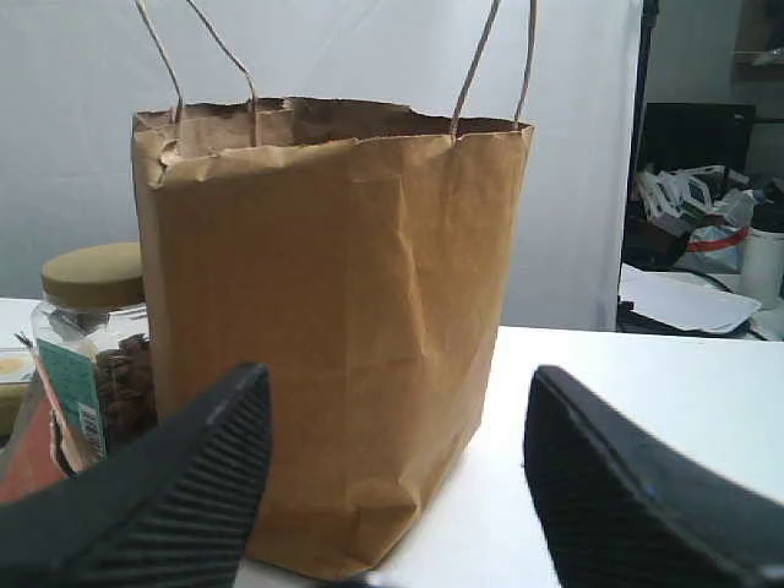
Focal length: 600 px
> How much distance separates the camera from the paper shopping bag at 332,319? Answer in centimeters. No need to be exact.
around 30 centimetres
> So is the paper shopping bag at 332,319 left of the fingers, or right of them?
left
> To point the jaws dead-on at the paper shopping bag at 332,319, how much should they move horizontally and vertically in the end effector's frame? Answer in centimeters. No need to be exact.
3 centimetres to the left, then 5 centimetres down
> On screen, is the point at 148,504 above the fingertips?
no
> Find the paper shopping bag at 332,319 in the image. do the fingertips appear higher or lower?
lower
